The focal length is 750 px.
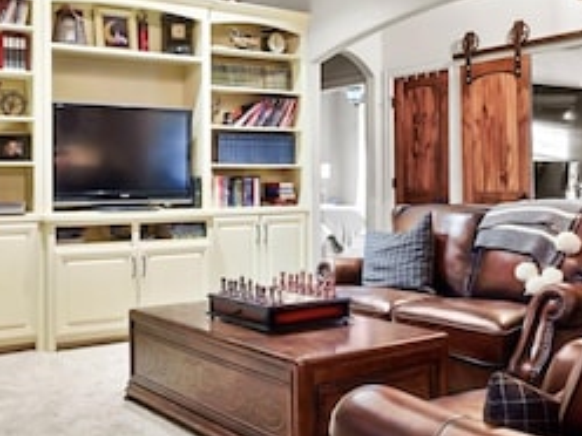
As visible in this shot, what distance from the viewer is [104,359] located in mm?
4423

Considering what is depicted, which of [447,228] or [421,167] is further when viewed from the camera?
[421,167]

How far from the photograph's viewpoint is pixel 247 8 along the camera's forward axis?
560 centimetres

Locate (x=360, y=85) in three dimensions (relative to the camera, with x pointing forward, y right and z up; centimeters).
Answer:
(840, 72, 146)

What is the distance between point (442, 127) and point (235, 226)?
257 cm

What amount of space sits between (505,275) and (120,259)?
2375 millimetres

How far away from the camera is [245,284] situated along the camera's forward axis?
3.44 metres

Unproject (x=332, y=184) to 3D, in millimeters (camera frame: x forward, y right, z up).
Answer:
(9268, 461, 415)

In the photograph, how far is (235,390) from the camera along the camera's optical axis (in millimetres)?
2930

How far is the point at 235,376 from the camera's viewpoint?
9.61ft

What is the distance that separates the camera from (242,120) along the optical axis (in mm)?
5806

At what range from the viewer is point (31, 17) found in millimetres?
4617

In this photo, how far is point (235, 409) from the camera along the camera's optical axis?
293cm

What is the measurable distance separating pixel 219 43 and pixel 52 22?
1482 millimetres

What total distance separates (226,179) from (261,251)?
0.61 metres

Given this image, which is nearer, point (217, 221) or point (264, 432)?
point (264, 432)

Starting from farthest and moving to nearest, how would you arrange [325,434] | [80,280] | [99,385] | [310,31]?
[310,31] > [80,280] > [99,385] > [325,434]

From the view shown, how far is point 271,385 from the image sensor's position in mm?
2753

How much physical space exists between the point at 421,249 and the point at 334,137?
5.17 metres

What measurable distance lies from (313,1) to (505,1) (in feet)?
6.12

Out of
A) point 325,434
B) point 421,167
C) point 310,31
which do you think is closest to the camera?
point 325,434

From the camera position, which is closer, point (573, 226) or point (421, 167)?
point (573, 226)

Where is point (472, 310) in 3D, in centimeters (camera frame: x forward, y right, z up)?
(369, 83, -44)
